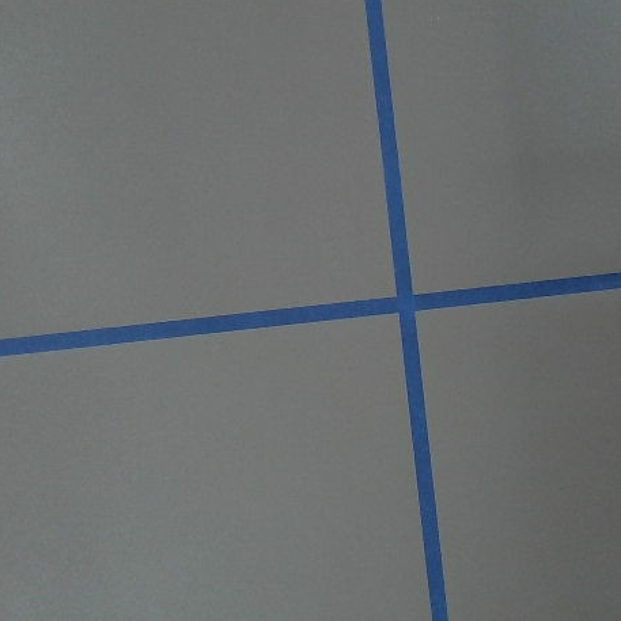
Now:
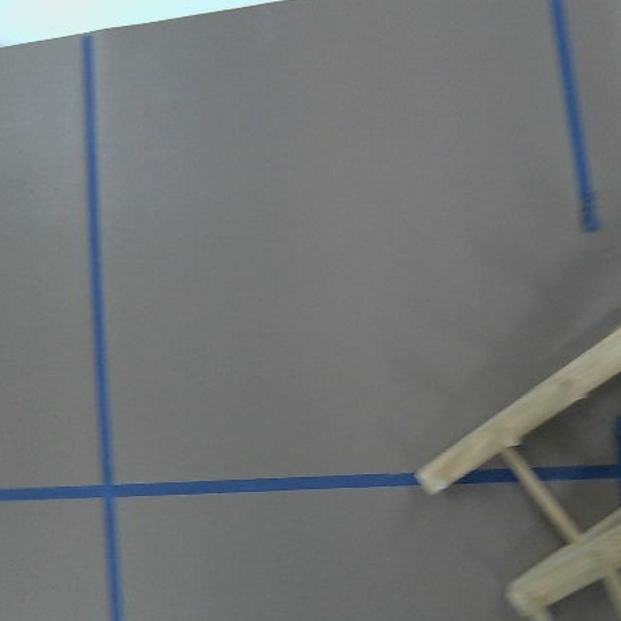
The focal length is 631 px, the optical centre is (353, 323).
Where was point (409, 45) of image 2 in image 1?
out of view
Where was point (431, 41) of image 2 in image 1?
out of view
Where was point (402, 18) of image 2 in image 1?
out of view
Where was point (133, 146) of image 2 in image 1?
out of view
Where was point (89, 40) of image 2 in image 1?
out of view
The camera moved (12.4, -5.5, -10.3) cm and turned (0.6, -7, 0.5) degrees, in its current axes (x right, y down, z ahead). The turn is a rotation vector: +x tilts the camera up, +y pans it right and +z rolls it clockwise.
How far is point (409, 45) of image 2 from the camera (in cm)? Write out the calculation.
Match in image 1: out of view, so can't triangulate
Estimated depth ≈ 45.8 cm
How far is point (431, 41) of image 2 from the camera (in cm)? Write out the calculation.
Match in image 1: out of view, so can't triangulate
Estimated depth ≈ 45.6 cm
